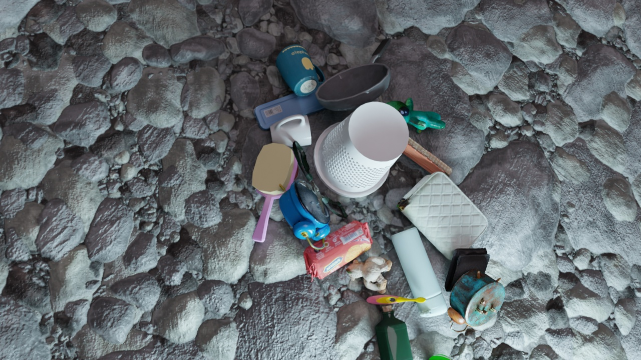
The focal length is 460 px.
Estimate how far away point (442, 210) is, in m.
1.083
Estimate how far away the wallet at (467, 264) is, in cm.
108.9
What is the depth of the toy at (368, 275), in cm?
105.1
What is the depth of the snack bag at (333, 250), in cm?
104.0
